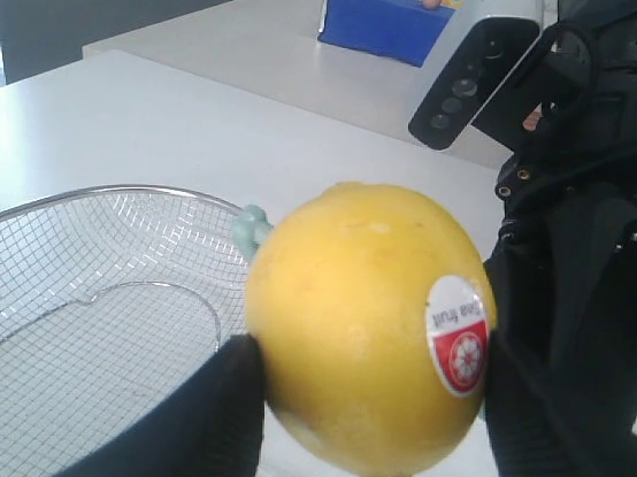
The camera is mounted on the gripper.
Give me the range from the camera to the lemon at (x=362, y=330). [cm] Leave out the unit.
10.0

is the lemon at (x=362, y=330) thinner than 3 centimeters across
no

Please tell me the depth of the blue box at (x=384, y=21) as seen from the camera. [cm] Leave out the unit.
106.1

